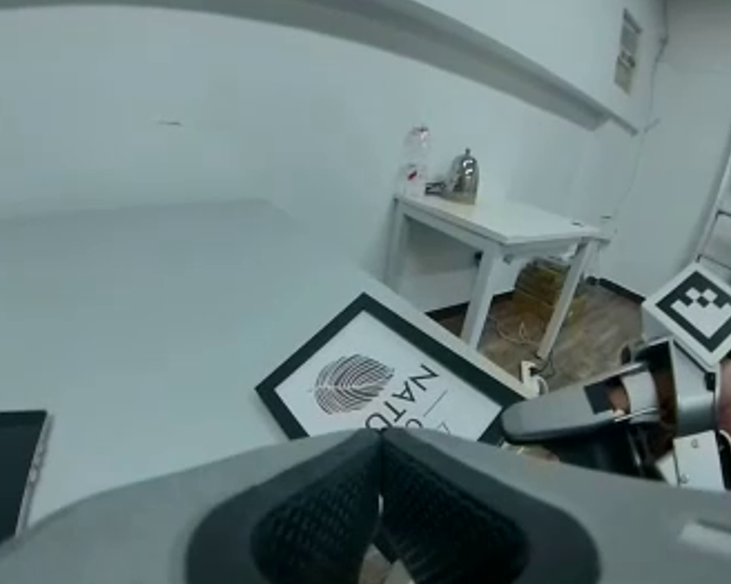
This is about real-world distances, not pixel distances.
Query: How far is pixel 578,255 located from pixel 337,50? Reply in plain English.
Result: I'd say 4.6 ft.
Query: Is pixel 391,215 in front of pixel 649,119, as seen from the camera? (yes/no)
Result: yes
Query: Can you tell how far pixel 578,255 is from the camera? Reply in plain English.
Result: The camera is 4.8 ft from pixel 578,255.
Query: Give me the depth of pixel 498,313. Reply in plain English.
Result: 7.0 ft or so.
Query: Find the distance between pixel 589,108 and the camera. Reply in plain English.
Result: That's 6.2 ft.
Query: What is the distance between the camera and pixel 553,43? Reply in plain English.
Result: 4.2 ft.
Query: Find the distance between pixel 337,50 and the camera. Reply in plain English.
Result: It's 3.3 ft away.
Query: Find the distance between pixel 498,313 and pixel 391,215. Reply in plain English.
Result: Somewhere around 3.7 ft.
